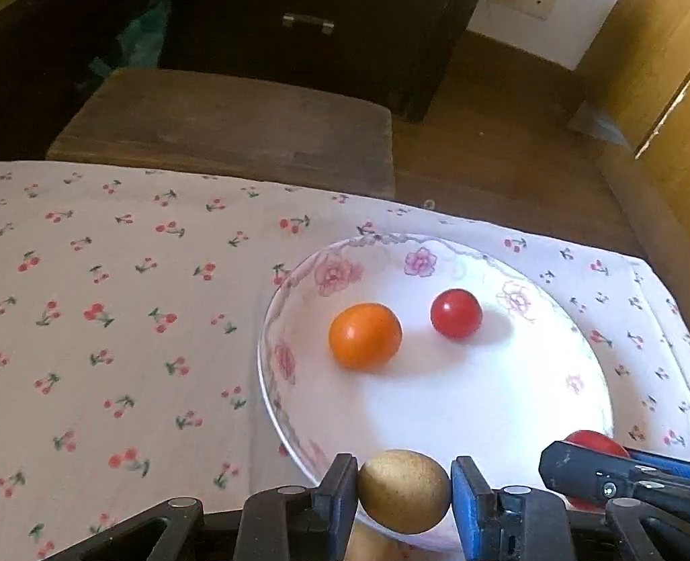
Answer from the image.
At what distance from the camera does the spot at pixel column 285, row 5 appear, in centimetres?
~81 cm
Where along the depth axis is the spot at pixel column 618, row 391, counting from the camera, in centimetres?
~29 cm
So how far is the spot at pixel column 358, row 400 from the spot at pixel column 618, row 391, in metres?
~0.18 m
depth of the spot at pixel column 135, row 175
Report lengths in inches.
~13 in
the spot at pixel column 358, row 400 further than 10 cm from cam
yes
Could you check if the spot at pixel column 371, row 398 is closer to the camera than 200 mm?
no
